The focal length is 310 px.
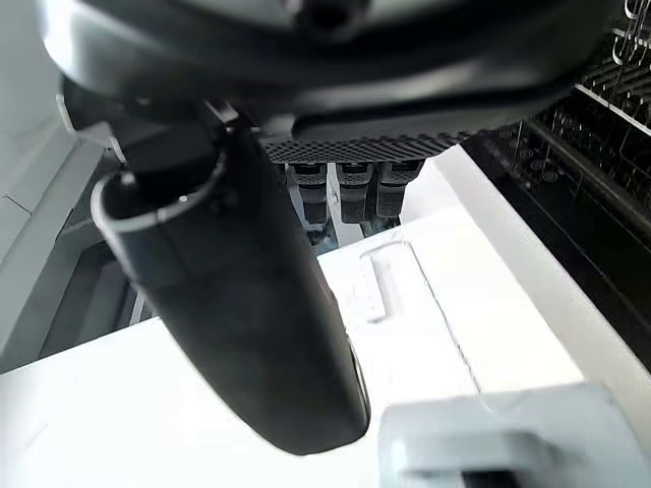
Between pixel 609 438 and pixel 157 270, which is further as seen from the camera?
pixel 609 438

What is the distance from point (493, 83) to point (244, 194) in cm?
4.4

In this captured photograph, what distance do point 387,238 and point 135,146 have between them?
3.181 feet

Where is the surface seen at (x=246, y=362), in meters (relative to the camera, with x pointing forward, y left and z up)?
(0.067, 0.018, -0.025)

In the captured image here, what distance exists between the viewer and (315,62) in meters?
0.043

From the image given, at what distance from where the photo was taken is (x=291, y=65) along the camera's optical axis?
44 millimetres

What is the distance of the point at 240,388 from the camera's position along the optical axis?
71mm

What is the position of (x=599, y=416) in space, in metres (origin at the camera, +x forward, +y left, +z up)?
(0.160, -0.144, -0.090)

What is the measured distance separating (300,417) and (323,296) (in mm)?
32

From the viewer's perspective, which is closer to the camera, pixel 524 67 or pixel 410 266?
pixel 524 67

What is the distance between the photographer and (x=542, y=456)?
12.1cm

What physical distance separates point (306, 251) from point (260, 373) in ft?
0.096

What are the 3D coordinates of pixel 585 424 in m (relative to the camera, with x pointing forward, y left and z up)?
(0.158, -0.134, -0.092)

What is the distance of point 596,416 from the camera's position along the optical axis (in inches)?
6.32

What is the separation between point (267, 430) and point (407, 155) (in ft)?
0.265

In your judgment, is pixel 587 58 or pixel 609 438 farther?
pixel 609 438

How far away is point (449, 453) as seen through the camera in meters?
0.135

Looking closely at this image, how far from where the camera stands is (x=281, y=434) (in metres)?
0.079

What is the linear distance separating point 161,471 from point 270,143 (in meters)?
0.946

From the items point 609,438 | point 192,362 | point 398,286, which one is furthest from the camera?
point 398,286

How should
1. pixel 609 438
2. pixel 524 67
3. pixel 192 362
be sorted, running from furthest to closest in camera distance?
pixel 609 438, pixel 192 362, pixel 524 67

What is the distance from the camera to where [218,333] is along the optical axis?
0.062 meters

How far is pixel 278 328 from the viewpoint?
2.59 inches
